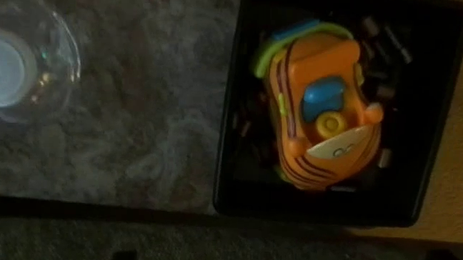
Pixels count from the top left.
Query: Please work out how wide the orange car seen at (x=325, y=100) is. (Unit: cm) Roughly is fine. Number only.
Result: 6
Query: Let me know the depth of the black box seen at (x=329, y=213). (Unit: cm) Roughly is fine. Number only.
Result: 42
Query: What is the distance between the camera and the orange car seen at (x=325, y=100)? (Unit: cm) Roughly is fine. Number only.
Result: 36
